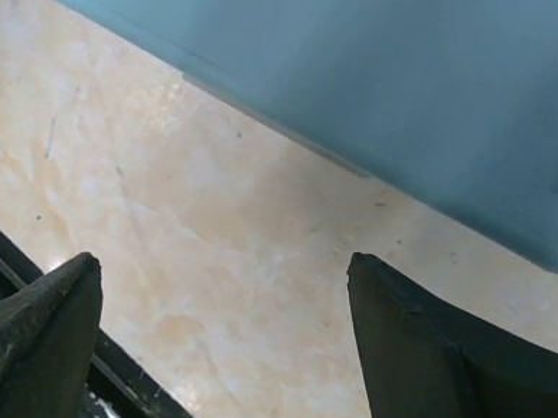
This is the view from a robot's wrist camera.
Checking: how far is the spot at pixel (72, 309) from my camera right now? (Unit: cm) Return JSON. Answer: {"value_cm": 11.7}
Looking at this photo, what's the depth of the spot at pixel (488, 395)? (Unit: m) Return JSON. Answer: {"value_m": 0.073}
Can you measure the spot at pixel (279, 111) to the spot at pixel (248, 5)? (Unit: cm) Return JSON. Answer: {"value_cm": 2.6}
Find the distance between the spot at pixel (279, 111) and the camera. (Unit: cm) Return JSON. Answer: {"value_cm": 13.4}
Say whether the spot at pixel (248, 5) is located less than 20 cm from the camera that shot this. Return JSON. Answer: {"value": true}
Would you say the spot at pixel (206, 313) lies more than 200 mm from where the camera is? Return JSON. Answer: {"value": true}
